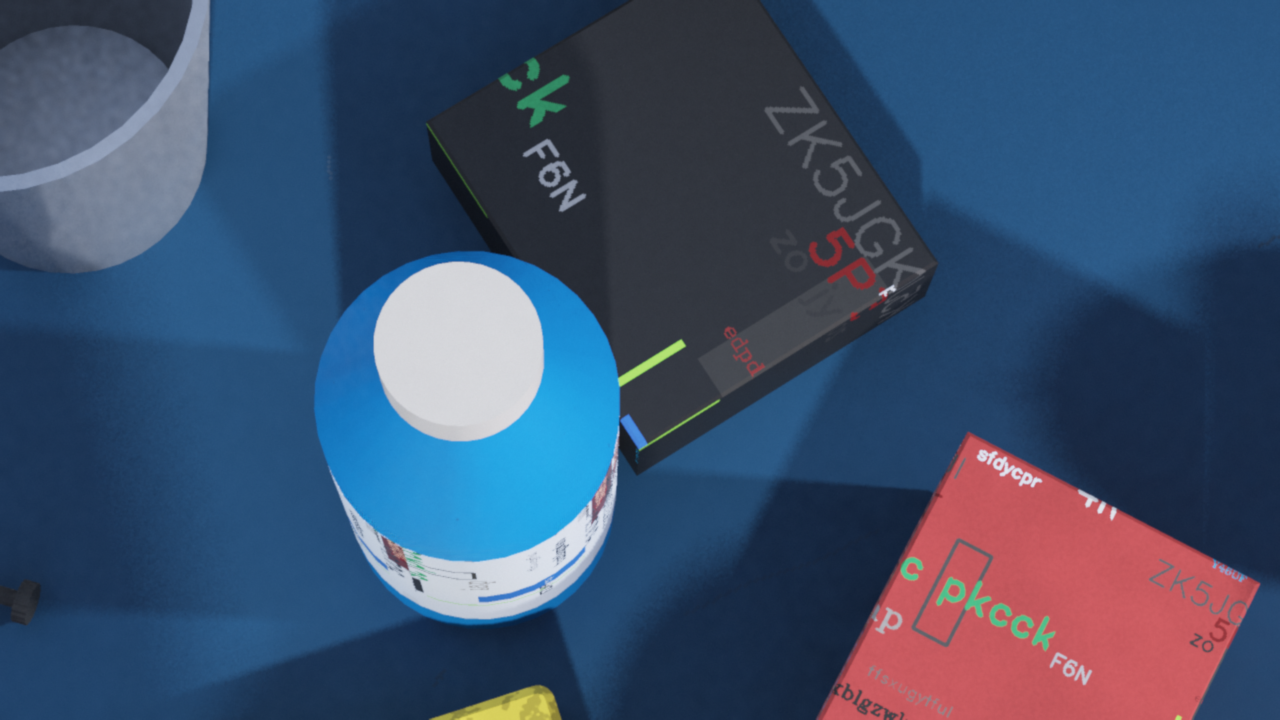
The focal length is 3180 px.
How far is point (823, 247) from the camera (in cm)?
68.9
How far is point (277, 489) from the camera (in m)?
0.71
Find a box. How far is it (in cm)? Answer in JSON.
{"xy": [686, 207], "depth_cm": 69.1}
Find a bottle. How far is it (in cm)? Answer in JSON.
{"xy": [472, 436], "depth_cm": 57.1}
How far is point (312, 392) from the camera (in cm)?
71.1
